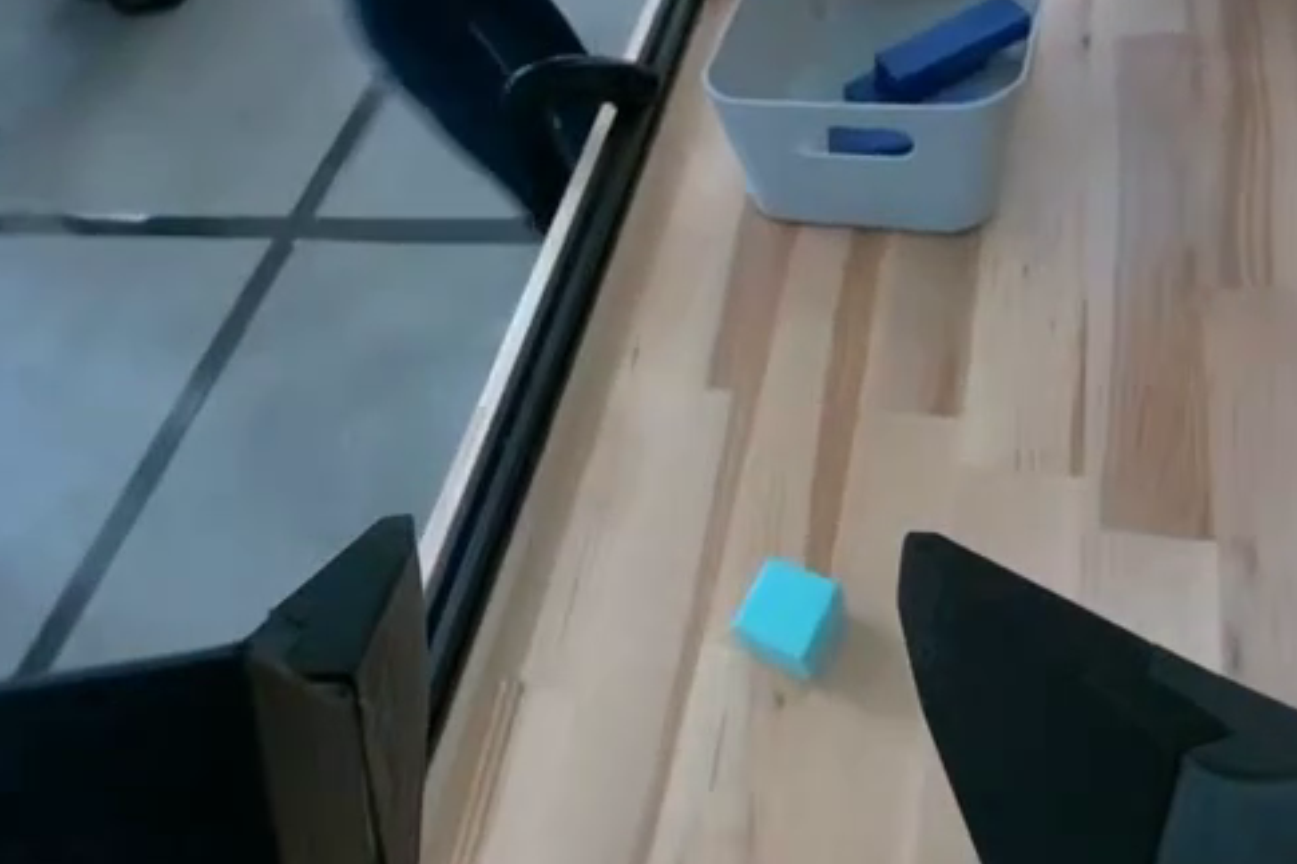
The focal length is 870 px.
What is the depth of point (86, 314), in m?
2.071
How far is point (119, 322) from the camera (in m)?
2.025
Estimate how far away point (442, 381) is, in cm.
166.8
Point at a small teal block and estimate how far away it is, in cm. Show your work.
Position in the image: (787, 627)
Opposite edges: (747, 595), (838, 640)
Span in the image = sqrt((838 - 747)^2 + (640 - 595)^2) = 102 px
True span: about 3.7 cm
Distance = focal length * true span / span in the image = 870 * 3.7 / 102 = 31.6 cm
